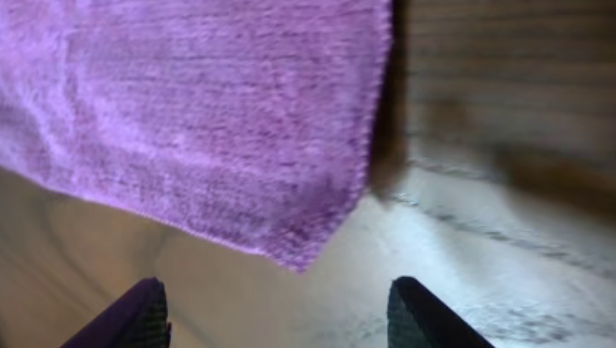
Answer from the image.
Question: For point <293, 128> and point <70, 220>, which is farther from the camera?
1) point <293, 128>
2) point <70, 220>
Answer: 2) point <70, 220>

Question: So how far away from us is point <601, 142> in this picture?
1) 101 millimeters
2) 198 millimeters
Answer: 1) 101 millimeters

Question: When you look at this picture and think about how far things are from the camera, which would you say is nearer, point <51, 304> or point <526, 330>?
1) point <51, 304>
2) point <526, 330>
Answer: 2) point <526, 330>

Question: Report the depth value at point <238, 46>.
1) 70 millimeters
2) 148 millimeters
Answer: 2) 148 millimeters

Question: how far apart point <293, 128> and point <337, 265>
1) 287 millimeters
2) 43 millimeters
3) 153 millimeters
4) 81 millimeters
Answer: 2) 43 millimeters

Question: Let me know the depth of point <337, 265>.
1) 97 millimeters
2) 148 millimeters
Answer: 2) 148 millimeters

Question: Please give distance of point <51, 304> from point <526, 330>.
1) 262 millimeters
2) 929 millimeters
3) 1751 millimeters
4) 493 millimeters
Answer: 1) 262 millimeters

